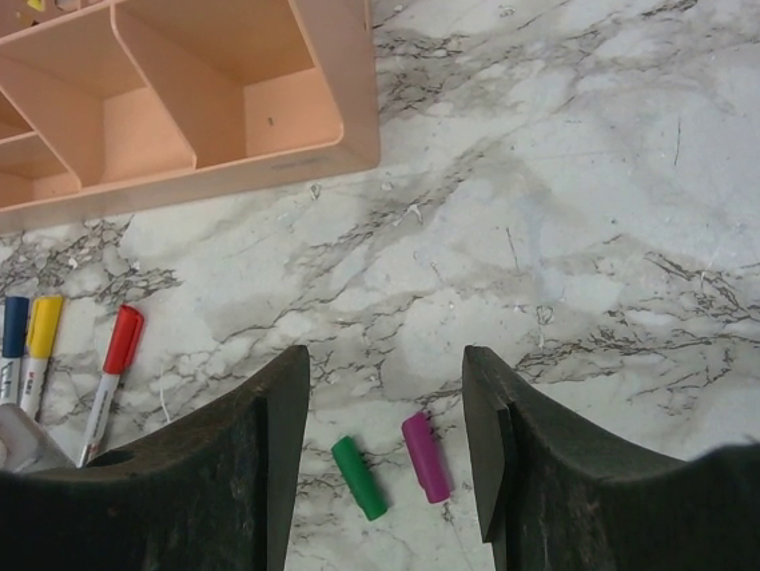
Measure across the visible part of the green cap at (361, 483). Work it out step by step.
Physical size ≈ 4.0 cm
Edges: (339, 441), (378, 516)
Size in pixels = sqrt((378 - 339)^2 + (516 - 441)^2) = 85 px
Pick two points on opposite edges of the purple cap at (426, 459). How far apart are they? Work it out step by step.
Physical size ≈ 4.1 cm
Edges: (412, 416), (440, 501)
Size in pixels = sqrt((440 - 412)^2 + (501 - 416)^2) = 89 px
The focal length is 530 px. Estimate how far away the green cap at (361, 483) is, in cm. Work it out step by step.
Depth = focal length * physical size / size in pixels = 530 * 4.0 / 85 = 24.9 cm
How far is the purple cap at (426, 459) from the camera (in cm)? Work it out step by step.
Depth = focal length * physical size / size in pixels = 530 * 4.1 / 89 = 24.4 cm
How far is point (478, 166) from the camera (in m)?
0.254
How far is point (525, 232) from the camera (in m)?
0.246
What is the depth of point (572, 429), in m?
0.086
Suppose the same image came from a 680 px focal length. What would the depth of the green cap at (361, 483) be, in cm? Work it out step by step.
Depth = focal length * physical size / size in pixels = 680 * 4.0 / 85 = 32.0 cm
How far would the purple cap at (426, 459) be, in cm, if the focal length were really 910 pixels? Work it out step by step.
Depth = focal length * physical size / size in pixels = 910 * 4.1 / 89 = 41.9 cm
